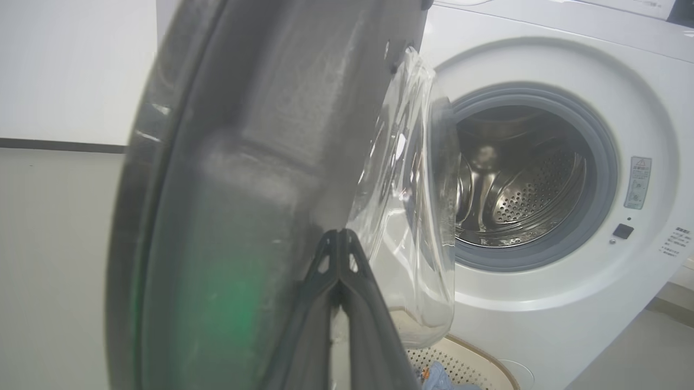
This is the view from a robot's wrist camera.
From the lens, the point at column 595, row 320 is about forty-seven centimetres away.
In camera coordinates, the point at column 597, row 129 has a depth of forty centimetres.
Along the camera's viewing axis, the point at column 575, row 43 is thirty-seven centimetres out.
